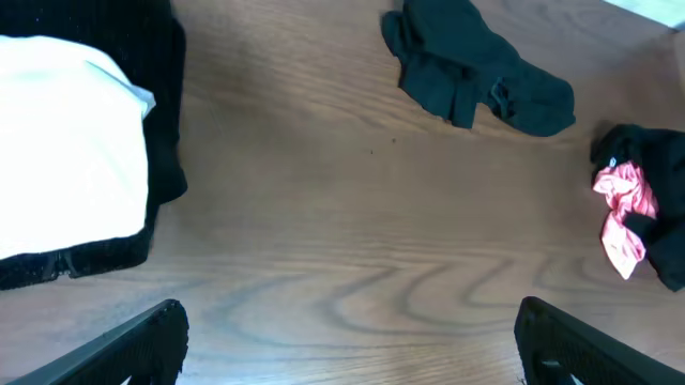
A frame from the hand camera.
Prompt: how far away is the white garment seen at (64, 139) from the camera in this shot
Response: 0.228 m

Prompt: what is distance of the spot at (138, 149) to the camera
Response: 0.251 m

Prompt: Give me the depth of the spot at (605, 137).
Response: 0.620 m

Prompt: At what distance from the camera does the spot at (132, 36) appear?
Response: 0.296 m

Prompt: Order the spot at (280, 25) and the spot at (225, 362) by distance to the camera: which is closest?
Response: The spot at (225, 362)

Prompt: Camera distance of the spot at (395, 349)?
Response: 0.403 m

